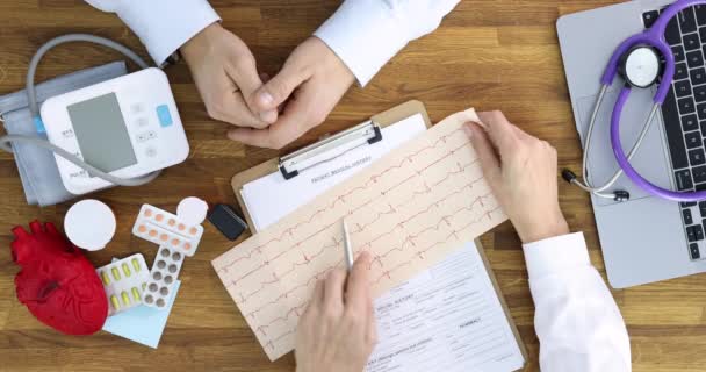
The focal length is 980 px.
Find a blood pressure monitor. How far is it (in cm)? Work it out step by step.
Position in the image: (116, 129)
Edge pixels: (49, 141), (178, 115)
Size in pixels = √((178 − 49)² + (141 − 115)²) = 132 px
True size ≈ 13.3 cm
Distance from the camera = focal length × true size / size in pixels = 980 × 13.3 / 132 = 98.7 cm
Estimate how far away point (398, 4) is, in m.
0.96
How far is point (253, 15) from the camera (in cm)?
103.2
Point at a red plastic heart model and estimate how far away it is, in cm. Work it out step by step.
Position in the image: (58, 281)
Edge pixels: (20, 227), (93, 333)
Size in pixels = √((93 − 20)² + (333 − 227)²) = 129 px
True size ≈ 13.0 cm
Distance from the camera = focal length × true size / size in pixels = 980 × 13.0 / 129 = 98.8 cm
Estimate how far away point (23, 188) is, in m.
1.02
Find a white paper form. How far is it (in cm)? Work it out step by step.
Position in the image: (319, 177)
Edge pixels: (250, 212), (424, 123)
Size in pixels = √((424 − 250)² + (212 − 123)²) = 195 px
True size ≈ 20.6 cm
Distance from the camera = focal length × true size / size in pixels = 980 × 20.6 / 195 = 103.5 cm
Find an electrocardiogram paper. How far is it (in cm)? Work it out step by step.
Position in the image: (377, 221)
Edge pixels: (236, 302), (480, 165)
Size in pixels = √((480 − 236)² + (302 − 165)²) = 280 px
True size ≈ 29.5 cm
Distance from the camera = focal length × true size / size in pixels = 980 × 29.5 / 280 = 103.2 cm
